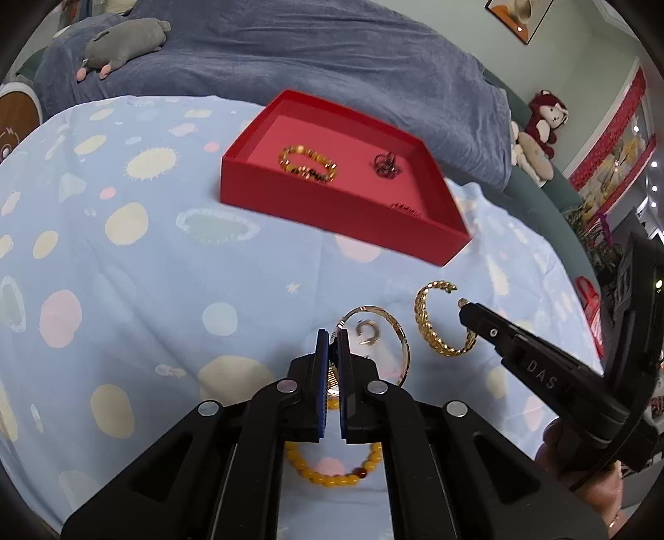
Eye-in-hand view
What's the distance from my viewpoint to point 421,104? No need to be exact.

969 millimeters

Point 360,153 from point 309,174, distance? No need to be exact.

138 millimeters

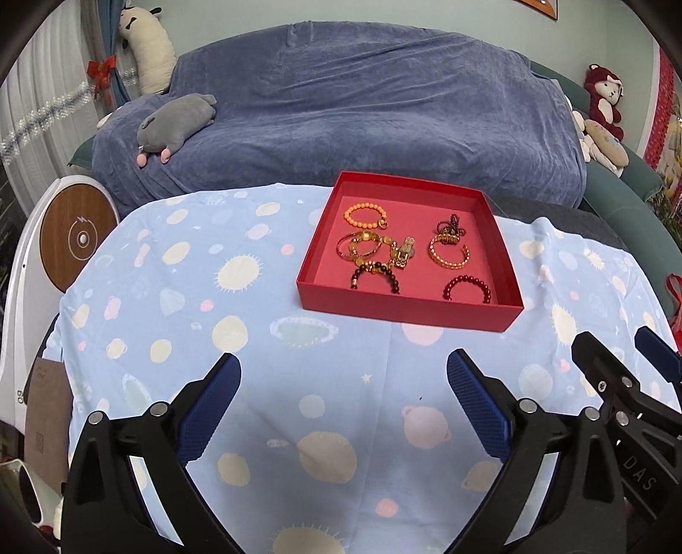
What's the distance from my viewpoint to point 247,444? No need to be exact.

195 millimeters

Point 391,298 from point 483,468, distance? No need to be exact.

196 millimeters

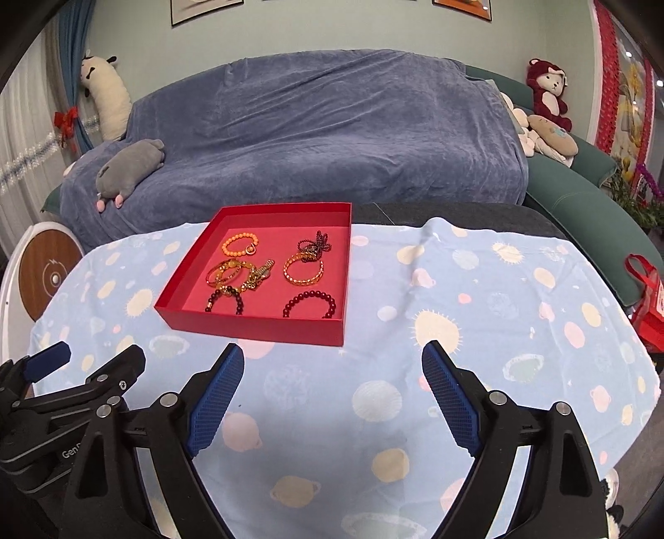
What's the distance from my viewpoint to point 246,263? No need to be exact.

384 millimeters

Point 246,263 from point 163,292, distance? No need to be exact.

138 millimeters

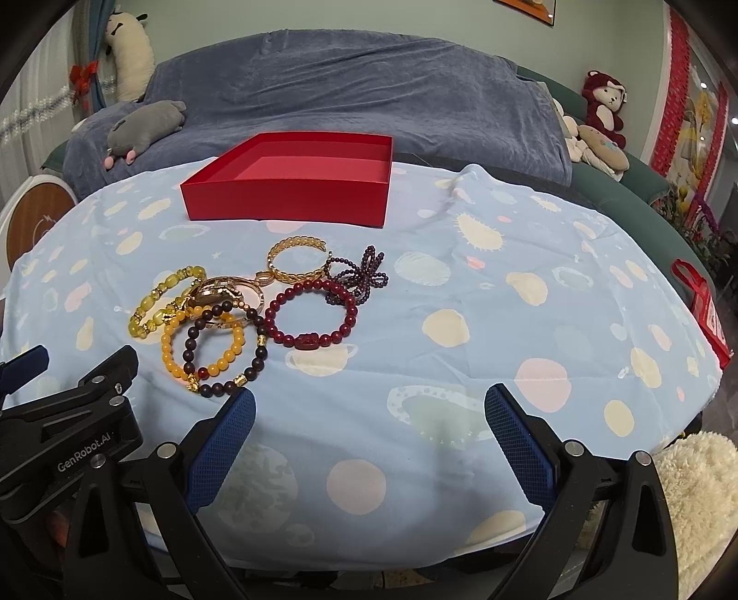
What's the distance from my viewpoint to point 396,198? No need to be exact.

349 millimeters

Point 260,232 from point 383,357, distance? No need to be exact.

189 millimeters

